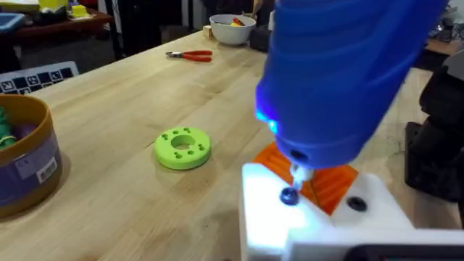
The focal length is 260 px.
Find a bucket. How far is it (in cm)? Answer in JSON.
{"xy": [26, 156], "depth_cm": 28.8}
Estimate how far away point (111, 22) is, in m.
1.486
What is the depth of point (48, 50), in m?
3.115
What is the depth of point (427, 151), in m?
0.430
